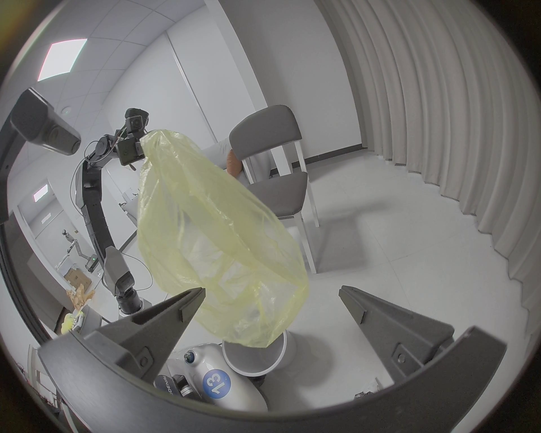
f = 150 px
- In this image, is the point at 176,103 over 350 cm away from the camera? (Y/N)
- N
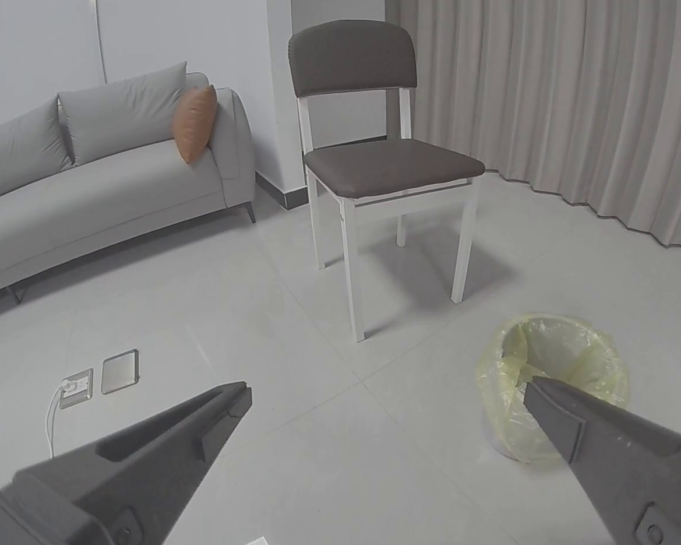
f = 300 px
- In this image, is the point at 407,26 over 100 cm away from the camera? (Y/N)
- Y
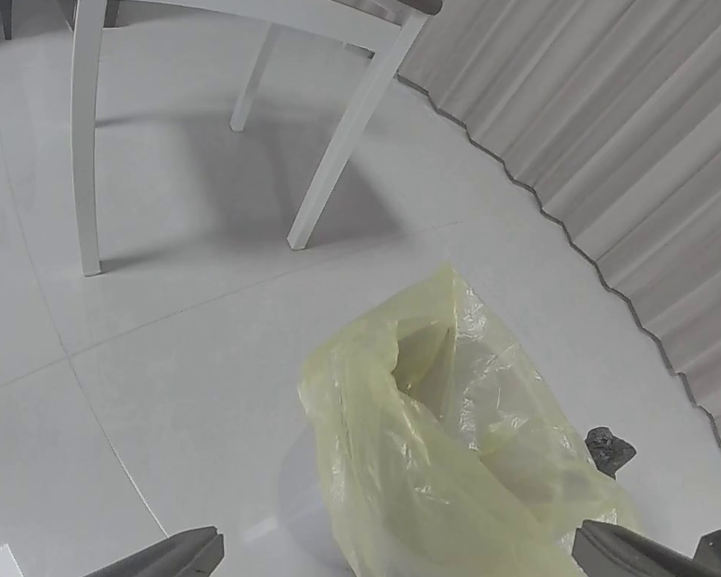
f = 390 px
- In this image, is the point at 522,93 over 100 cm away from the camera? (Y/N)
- Y
